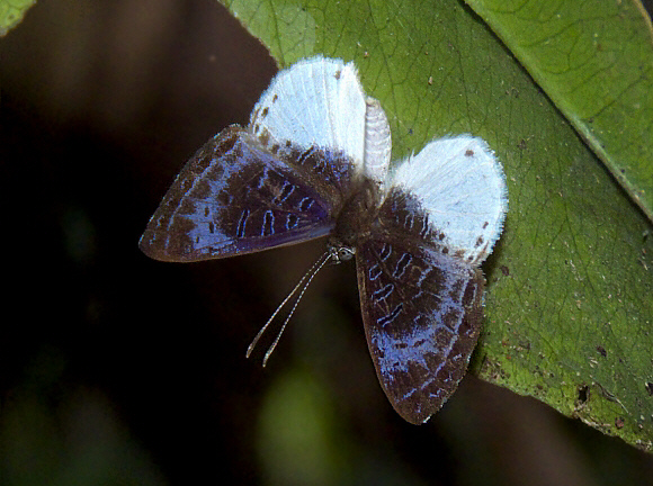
Query: Can you tell how far the butterfly is from the camera in cm?
Result: 8.7
